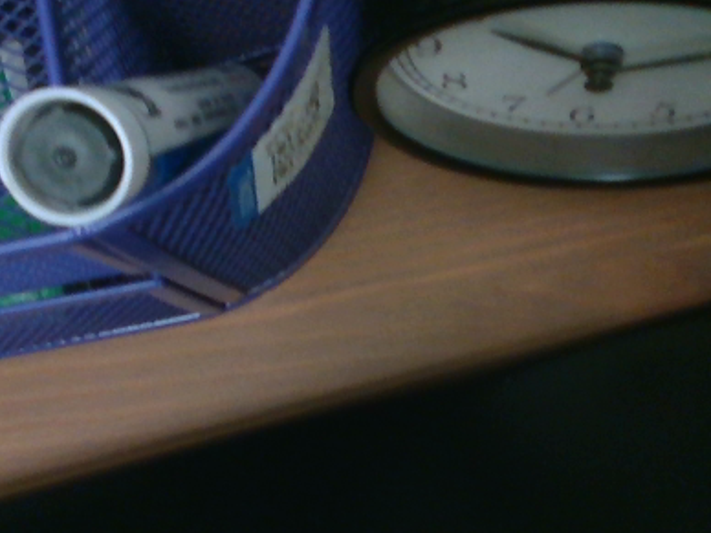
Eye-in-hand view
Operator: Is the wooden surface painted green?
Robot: No, the wooden surface is brown.
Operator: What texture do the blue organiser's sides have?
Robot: Mesh
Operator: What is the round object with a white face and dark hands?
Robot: Clock
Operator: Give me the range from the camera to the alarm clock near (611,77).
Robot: 21.0 centimeters
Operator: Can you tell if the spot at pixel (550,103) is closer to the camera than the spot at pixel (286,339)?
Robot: Yes
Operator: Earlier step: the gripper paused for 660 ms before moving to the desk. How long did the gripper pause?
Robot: The gripper paused for 660 ms.
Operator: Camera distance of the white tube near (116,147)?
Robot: 14.5 centimeters
